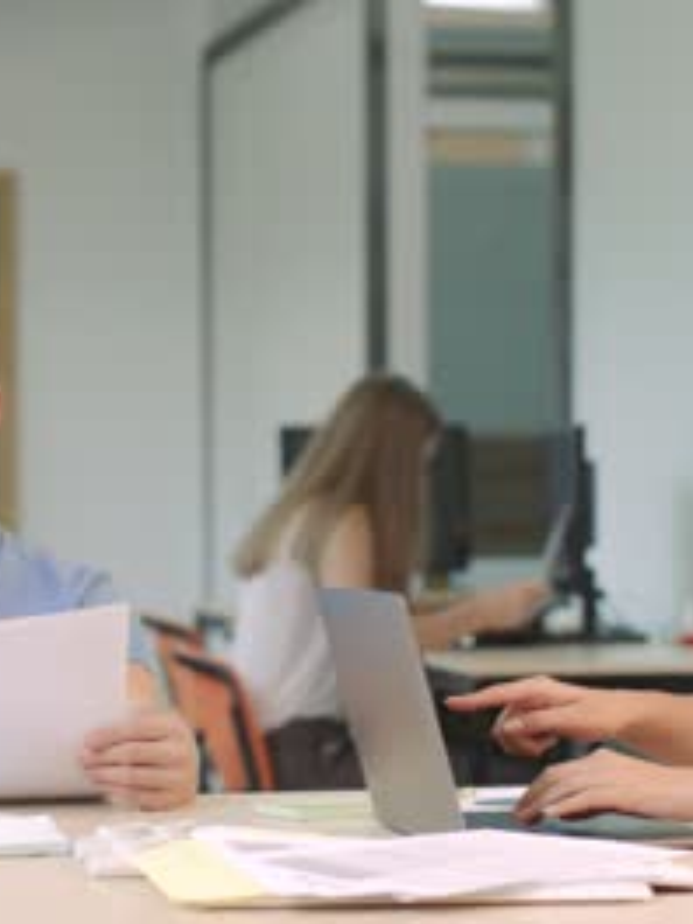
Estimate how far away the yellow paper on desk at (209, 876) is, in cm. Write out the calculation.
Edges: (135, 860), (267, 897)
True size: about 11.9 cm
Size in the image = sqrt((267 - 135)^2 + (897 - 860)^2) = 137 px
Focal length: about 2760 px
Distance = focal length * true size / size in the image = 2760 * 11.9 / 137 = 239.7 cm
